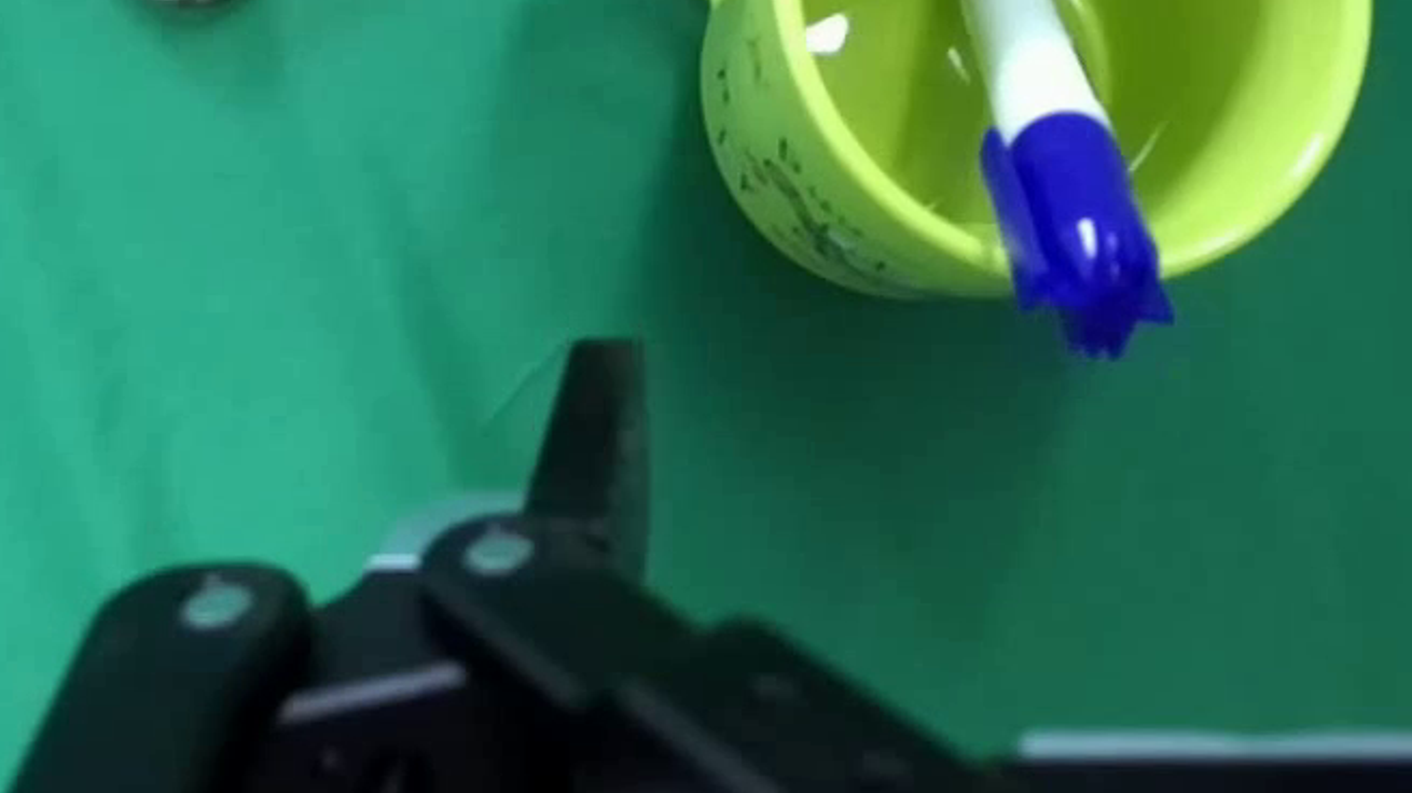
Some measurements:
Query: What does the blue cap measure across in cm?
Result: Something like 1.7 centimeters.
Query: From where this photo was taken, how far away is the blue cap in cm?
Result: I'd estimate 20.3 centimeters.
